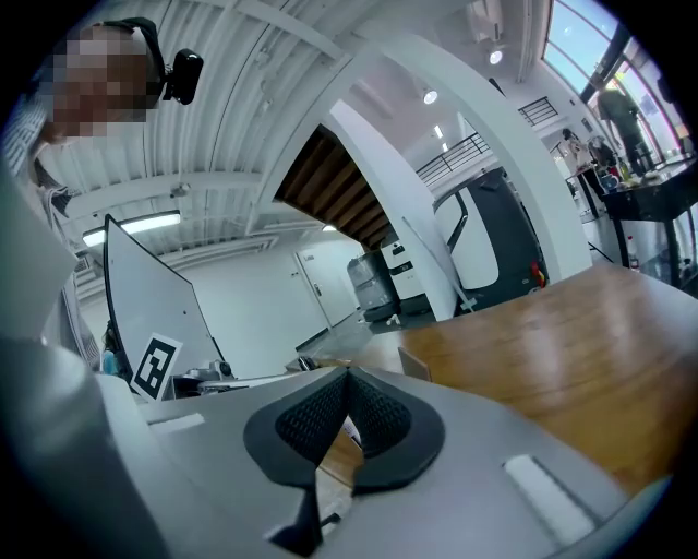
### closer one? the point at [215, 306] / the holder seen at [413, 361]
the holder seen at [413, 361]

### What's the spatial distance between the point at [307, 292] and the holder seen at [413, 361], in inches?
approx. 138.6 in

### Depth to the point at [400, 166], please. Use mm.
approx. 2101 mm

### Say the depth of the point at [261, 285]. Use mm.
approx. 3007 mm

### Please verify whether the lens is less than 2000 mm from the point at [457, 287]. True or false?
true

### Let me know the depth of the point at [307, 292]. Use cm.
approx. 356.7 cm

